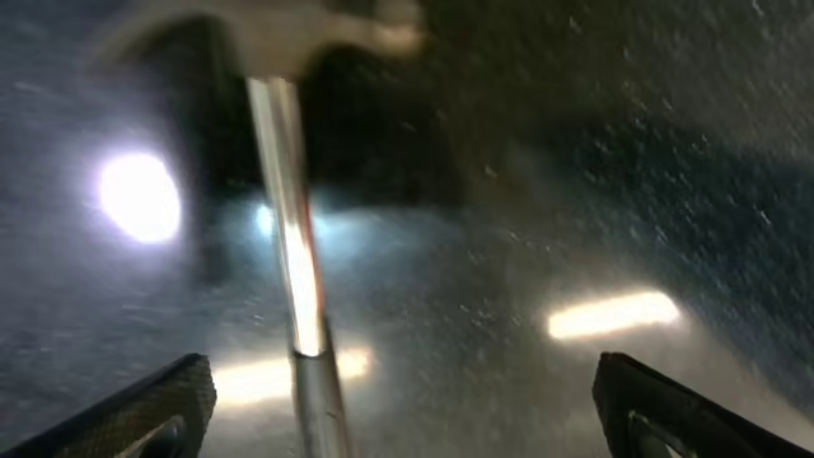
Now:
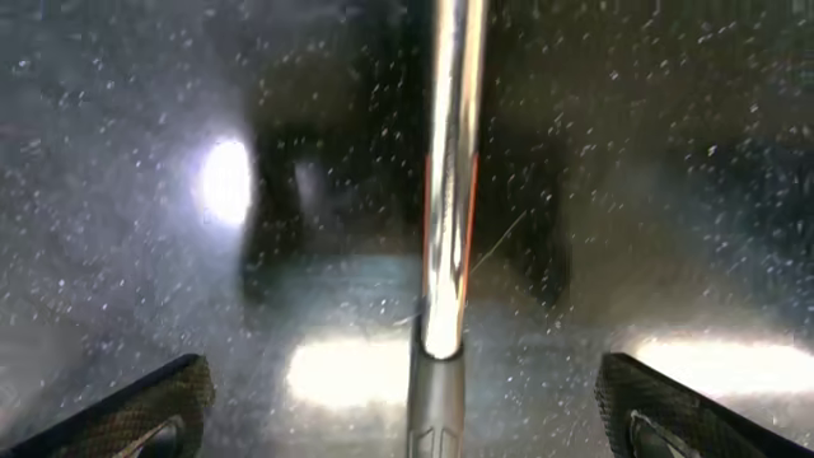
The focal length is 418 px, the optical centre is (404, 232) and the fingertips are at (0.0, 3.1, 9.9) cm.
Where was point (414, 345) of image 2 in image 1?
[290, 350]
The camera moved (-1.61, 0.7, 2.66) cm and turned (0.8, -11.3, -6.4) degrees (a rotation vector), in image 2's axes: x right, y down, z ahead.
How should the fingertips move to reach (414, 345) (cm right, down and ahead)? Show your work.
Same point in image 1: (290, 350)
Lens distortion: small
Without the rotation = (290, 350) rotated by (-0.8, 11.3, 6.4) degrees = (362, 343)
Parallax in x = 362 - 414 = -52 px
Pixels from centre = 362 - 404 = -42 px
Depth = (focal length · move right - pixels from centre · move ahead) / parallax = (418 · (-1.61) - (-42) · 2.66) / (-52) = (-672.98 - (-111.72)) / (-52) = -561.26 / (-52) = 10.8 cm
Right of the camera = (x - centre x) · depth / focal length = (414 - 404) · 10.8 / 418 = 0.3 cm
Down from the camera = (y - centre y) · depth / focal length = (345 - 232) · 10.8 / 418 = 2.9 cm
From the fingertips = (right, down, depth) - fingertips = (0.3, 2.9, 10.8) - (0.0, 3.1, 9.9) = (0.3, -0.2, 0.9) cm
Between the fingers? maybe
